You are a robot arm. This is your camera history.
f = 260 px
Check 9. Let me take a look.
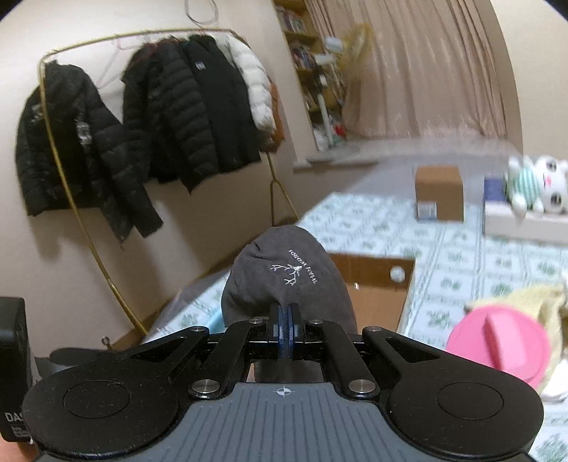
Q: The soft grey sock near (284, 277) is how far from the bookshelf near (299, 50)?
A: Around 93.4 in.
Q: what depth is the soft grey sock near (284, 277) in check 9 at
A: Around 6.2 in.
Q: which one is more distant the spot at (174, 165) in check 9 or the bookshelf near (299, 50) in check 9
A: The bookshelf near (299, 50) in check 9.
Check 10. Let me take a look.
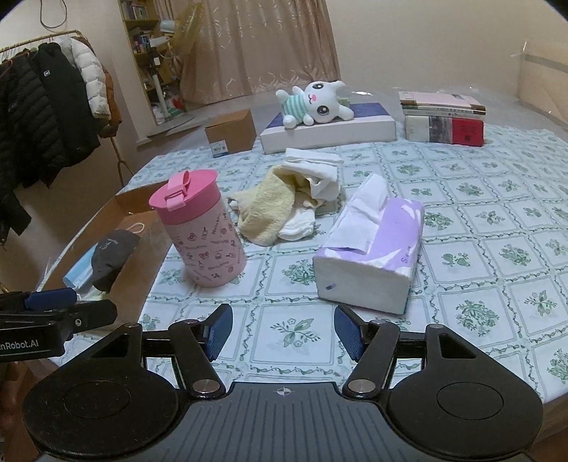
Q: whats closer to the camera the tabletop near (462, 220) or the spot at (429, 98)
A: The tabletop near (462, 220).
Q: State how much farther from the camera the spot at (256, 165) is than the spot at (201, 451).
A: Around 24.1 in.
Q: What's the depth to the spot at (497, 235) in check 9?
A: Around 16.8 in.
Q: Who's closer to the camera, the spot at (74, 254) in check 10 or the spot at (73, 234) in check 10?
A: The spot at (74, 254) in check 10.
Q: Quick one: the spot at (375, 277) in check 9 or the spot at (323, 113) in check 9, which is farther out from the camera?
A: The spot at (323, 113) in check 9.
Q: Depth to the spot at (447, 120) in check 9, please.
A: Around 62.5 in.
